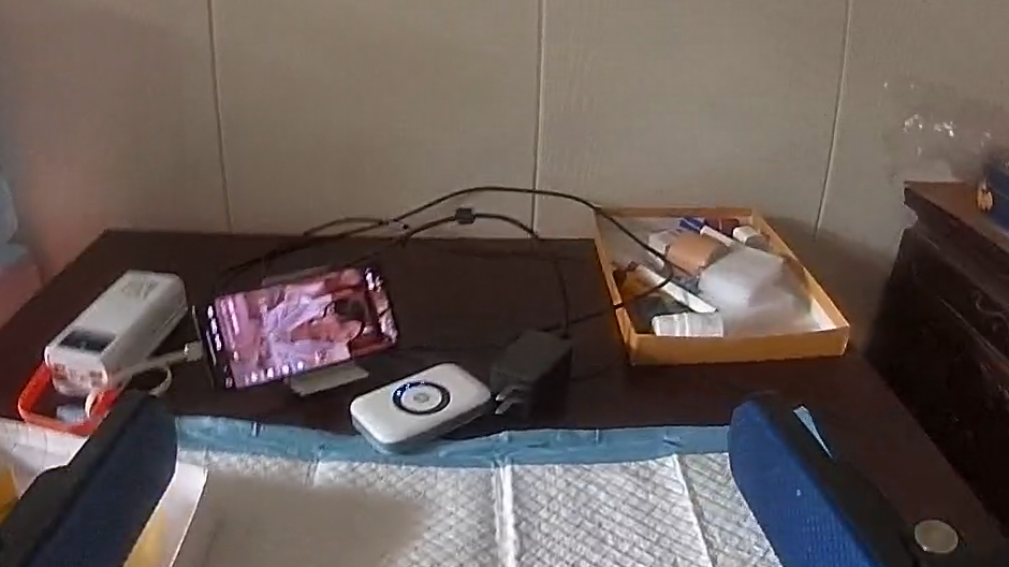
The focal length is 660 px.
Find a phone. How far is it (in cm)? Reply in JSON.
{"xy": [324, 318], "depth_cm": 51.7}
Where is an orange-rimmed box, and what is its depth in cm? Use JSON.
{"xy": [824, 337], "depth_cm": 51.0}
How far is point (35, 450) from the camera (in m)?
0.373
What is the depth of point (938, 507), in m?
0.331
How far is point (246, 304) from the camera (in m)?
0.494
